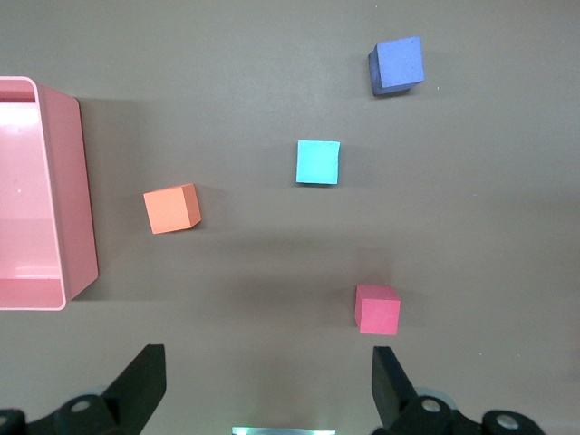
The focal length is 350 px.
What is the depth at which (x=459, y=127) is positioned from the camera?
54.3 centimetres

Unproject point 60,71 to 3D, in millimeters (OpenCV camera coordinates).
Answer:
(-358, -231, 535)

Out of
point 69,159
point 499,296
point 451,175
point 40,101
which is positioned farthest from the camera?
point 499,296

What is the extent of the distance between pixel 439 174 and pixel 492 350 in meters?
0.33

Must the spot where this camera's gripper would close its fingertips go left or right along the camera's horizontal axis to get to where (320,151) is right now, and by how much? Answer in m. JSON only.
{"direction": "right", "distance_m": 0.049}

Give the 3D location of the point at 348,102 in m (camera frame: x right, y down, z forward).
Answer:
(0.085, -0.182, 0.539)

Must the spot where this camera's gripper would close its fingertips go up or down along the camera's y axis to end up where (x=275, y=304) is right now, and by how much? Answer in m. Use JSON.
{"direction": "down", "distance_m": 0.081}

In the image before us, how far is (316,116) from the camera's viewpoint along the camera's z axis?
0.54 meters

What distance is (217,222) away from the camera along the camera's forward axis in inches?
22.75

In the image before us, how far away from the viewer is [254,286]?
1.965ft

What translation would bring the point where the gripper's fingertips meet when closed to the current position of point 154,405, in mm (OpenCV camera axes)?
(-44, 10, -28)

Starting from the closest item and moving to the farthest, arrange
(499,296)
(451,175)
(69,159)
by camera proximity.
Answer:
(69,159)
(451,175)
(499,296)

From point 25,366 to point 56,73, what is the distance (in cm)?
51.7

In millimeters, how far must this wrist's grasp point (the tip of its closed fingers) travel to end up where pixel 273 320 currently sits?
460

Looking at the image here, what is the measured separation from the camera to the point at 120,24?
0.52 m

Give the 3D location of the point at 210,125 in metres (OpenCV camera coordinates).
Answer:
(-0.128, -0.150, 0.548)

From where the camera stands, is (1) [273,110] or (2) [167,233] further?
(2) [167,233]

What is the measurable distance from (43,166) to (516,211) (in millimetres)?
770

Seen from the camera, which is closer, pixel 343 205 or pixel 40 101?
pixel 40 101

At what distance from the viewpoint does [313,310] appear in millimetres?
605

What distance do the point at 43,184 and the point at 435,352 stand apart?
2.368ft

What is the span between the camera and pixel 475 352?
0.62 metres

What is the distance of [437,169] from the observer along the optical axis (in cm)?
55.6

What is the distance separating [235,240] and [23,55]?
42.8cm

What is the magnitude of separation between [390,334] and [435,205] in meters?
0.24

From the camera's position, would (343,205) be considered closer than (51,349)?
Yes

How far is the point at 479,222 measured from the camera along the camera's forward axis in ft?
1.87
